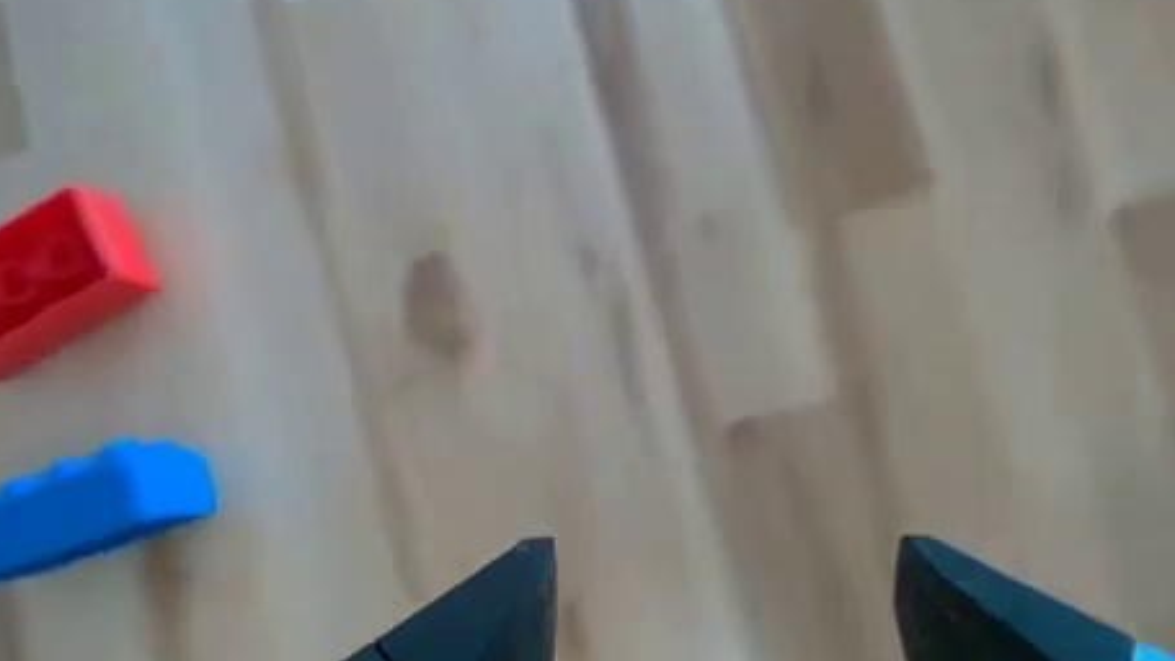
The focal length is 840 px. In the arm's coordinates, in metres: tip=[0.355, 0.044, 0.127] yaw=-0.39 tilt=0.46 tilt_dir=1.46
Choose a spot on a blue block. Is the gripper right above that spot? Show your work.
Blue block: at (109, 499)
Where the gripper would land: (756, 533)
Gap right in the picture ≈ -0.172 m
Gap up in the picture ≈ 0.009 m
Picture right, in the arm's axes = (cos(yaw), sin(yaw)) = (cos(-0.39), sin(-0.39)) = (0.925, -0.380)
Picture up, in the arm's axes = (-sin(yaw), cos(yaw)) = (0.380, 0.925)
Move = gap right × picture right + gap up × picture up = -0.172 × (0.925, -0.380) + 0.009 × (0.380, 0.925) = (-0.156, 0.074) m
Goal = tip + move = (0.355, 0.044) + (-0.156, 0.074) = (0.199, 0.118) m
Distance to move = √((-0.156)² + 0.074²) = 0.173 m
Lined up (within 0.02 m)? 0.173 ≥ 0.02, so no
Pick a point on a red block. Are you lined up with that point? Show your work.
Red block: at (52, 272)
Where the gripper would land: (756, 533)
Gap right in the picture ≈ -0.202 m
Gap up in the picture ≈ 0.075 m
Picture right, in the arm's axes = (cos(yaw), sin(yaw)) = (cos(-0.39), sin(-0.39)) = (0.925, -0.380)
Picture up, in the arm's axes = (-sin(yaw), cos(yaw)) = (0.380, 0.925)
Move = gap right × picture right + gap up × picture up = -0.202 × (0.925, -0.380) + 0.075 × (0.380, 0.925) = (-0.158, 0.146) m
Goal = tip + move = (0.355, 0.044) + (-0.158, 0.146) = (0.197, 0.190) m
Distance to move = √((-0.158)² + 0.146²) = 0.215 m
Lined up (within 0.02 m)? 0.215 ≥ 0.02, so no
